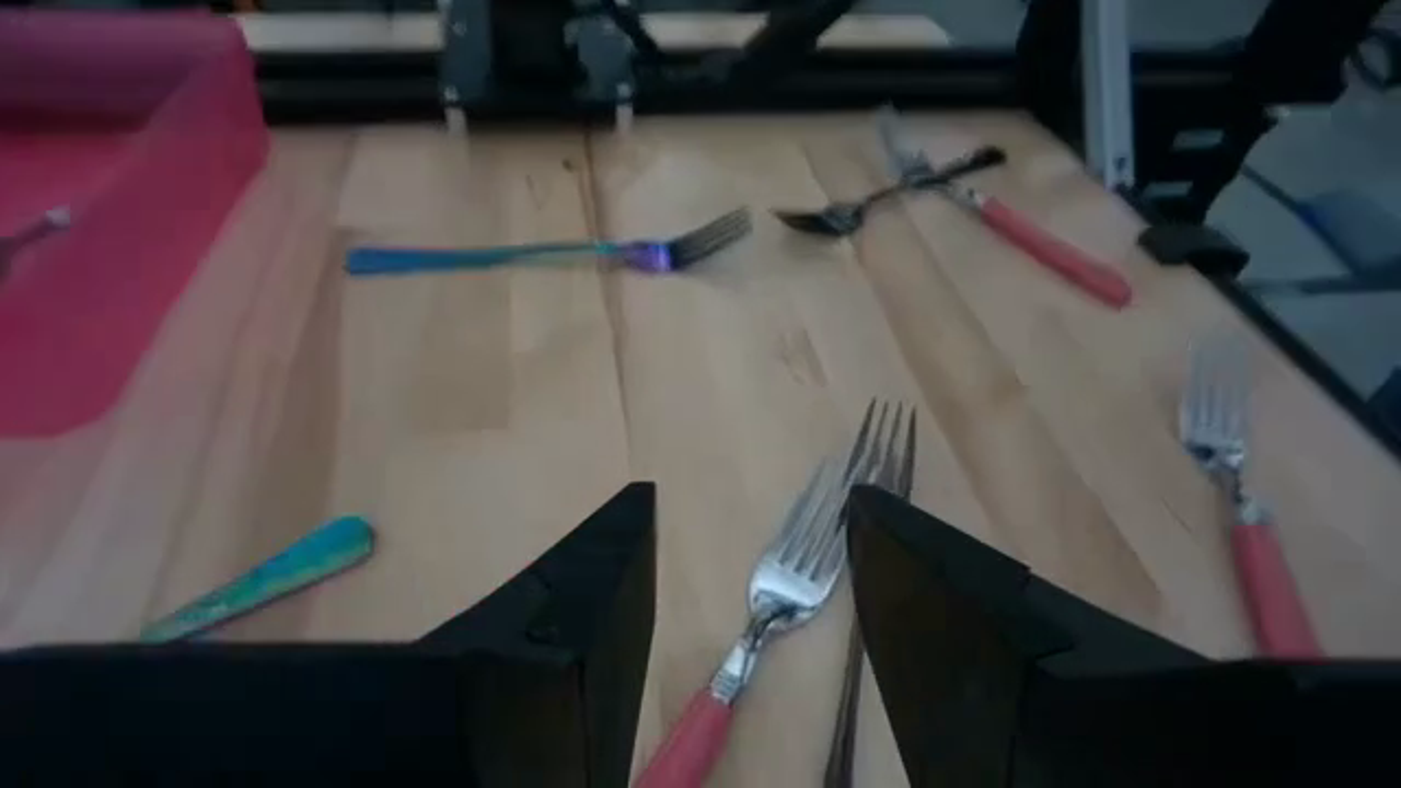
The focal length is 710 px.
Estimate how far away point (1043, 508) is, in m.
0.280
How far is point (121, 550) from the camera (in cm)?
24.2
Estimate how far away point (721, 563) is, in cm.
25.4
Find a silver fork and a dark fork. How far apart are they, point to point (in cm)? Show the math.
Silver fork: pixel (795, 576), depth ≈ 25.0 cm
Dark fork: pixel (649, 255), depth ≈ 36.8 cm
Gap across the image ≈ 15.0 cm
Depth gap = 36.8 - 25.0 = 11.8 cm
Total distance = √(gap across the image² + depth gap²) = √(15.0² + 11.8²) = 19.1 cm
